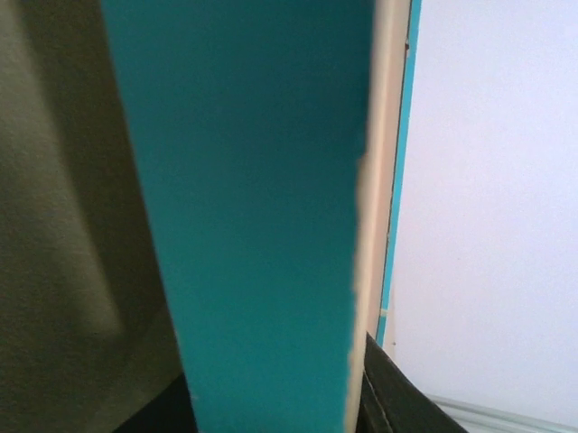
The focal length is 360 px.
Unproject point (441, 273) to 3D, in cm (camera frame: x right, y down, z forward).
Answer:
(26.9, 10.5, 62.3)

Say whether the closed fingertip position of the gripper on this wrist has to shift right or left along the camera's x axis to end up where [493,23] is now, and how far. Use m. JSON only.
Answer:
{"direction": "right", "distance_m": 0.265}

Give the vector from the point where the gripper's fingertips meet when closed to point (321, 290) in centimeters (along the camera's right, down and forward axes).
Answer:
(0.4, -2.3, -4.9)

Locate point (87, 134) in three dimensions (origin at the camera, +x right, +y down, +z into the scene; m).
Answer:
(-0.044, -0.017, 0.076)

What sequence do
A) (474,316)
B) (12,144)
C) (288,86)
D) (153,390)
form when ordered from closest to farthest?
(288,86), (12,144), (153,390), (474,316)

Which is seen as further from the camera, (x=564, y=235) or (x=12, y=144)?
(x=564, y=235)

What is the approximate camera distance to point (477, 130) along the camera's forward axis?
51.1cm

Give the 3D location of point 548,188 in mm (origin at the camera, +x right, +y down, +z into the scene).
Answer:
(374, -37, 503)

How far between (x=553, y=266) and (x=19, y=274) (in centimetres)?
66.6

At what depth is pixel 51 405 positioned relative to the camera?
0.07 meters

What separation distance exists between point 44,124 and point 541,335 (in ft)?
2.44

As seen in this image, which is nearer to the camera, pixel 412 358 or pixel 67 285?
pixel 67 285

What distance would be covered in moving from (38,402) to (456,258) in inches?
24.76

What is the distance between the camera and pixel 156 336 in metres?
0.10

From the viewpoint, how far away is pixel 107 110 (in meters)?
0.08

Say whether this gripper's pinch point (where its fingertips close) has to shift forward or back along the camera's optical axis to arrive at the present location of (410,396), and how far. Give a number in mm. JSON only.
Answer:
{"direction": "back", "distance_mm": 39}

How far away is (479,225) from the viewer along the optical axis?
56.3 centimetres

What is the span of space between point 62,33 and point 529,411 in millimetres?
876

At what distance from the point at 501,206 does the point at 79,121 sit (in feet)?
1.95

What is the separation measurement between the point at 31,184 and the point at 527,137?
1.900 feet

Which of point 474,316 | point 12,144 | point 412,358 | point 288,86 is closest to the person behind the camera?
point 288,86

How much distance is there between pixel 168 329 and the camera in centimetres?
10.3

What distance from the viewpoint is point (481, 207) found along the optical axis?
55.1 centimetres

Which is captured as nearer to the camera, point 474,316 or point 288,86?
point 288,86

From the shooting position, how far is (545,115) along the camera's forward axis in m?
0.47

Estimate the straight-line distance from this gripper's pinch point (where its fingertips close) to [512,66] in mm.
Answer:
526

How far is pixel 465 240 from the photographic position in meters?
0.58
